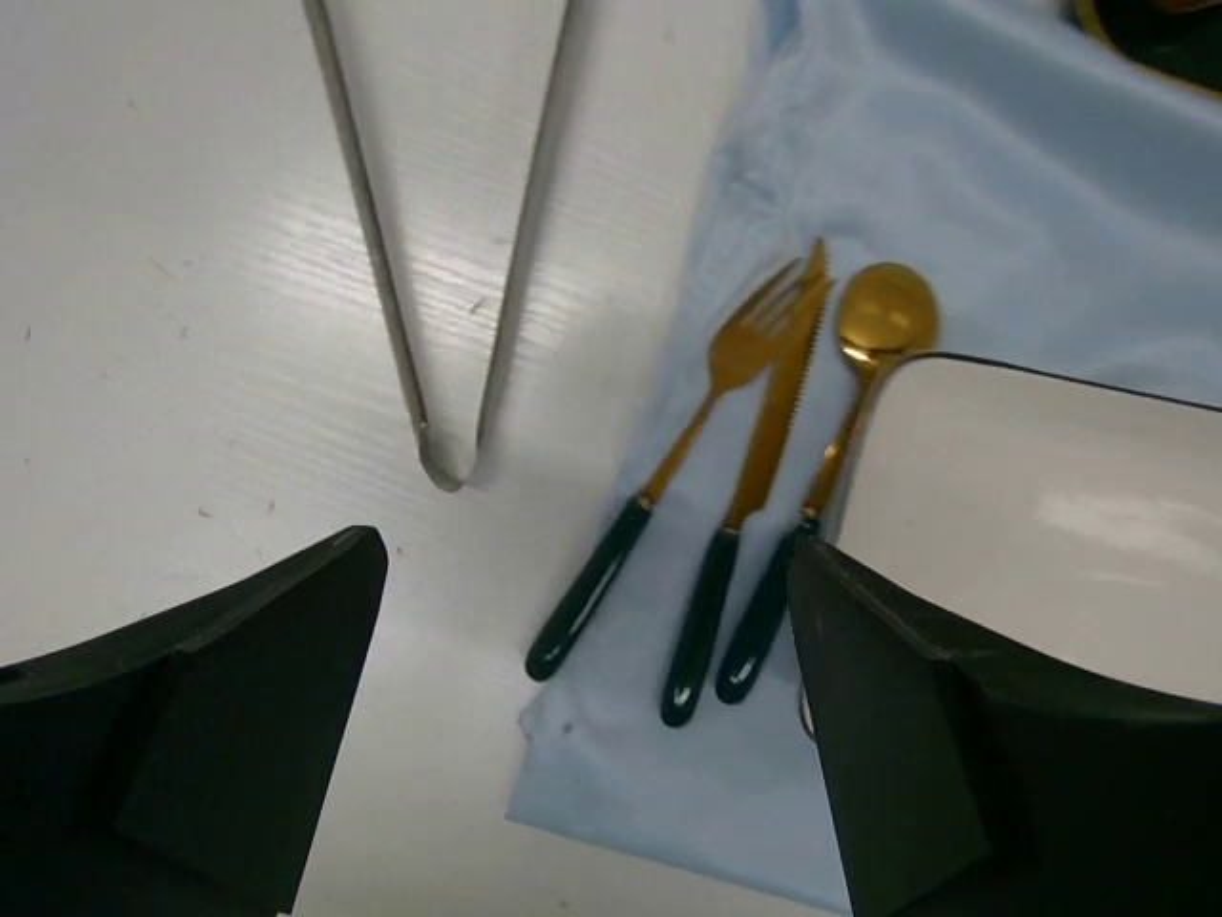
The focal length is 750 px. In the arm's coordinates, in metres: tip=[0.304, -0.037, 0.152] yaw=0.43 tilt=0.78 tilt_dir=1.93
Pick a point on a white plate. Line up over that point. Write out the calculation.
White plate: pixel (1045, 507)
Spot straight below the gripper: (572, 469)
Gap right in the picture ≈ 0.179 m
Gap up in the picture ≈ -0.013 m
Picture right, in the arm's axes = (cos(yaw), sin(yaw)) = (cos(0.43), sin(0.43)) = (0.909, 0.417)
Picture up, in the arm's axes = (-sin(yaw), cos(yaw)) = (-0.417, 0.909)
Move = gap right * picture right + gap up * picture up = 0.179 * (0.909, 0.417) + (-0.013) * (-0.417, 0.909) = (0.168, 0.063) m
New position = tip + move = (0.304, -0.037) + (0.168, 0.063) = (0.472, 0.026) m
Distance to move = sqrt(0.168^2 + 0.063^2) = 0.179 m
Already lined up (within 0.02 m)? 0.179 >= 0.02, so no
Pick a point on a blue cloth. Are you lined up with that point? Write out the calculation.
Blue cloth: pixel (965, 142)
Spot straight below the gripper: (572, 469)
Gap right in the picture ≈ 0.144 m
Gap up in the picture ≈ 0.122 m
Picture right, in the arm's axes = (cos(yaw), sin(yaw)) = (cos(0.43), sin(0.43)) = (0.909, 0.417)
Picture up, in the arm's axes = (-sin(yaw), cos(yaw)) = (-0.417, 0.909)
Move = gap right * picture right + gap up * picture up = 0.144 * (0.909, 0.417) + 0.122 * (-0.417, 0.909) = (0.080, 0.171) m
New position = tip + move = (0.304, -0.037) + (0.080, 0.171) = (0.384, 0.134) m
Distance to move = sqrt(0.080^2 + 0.171^2) = 0.189 m
Lined up (within 0.02 m)? 0.189 >= 0.02, so no
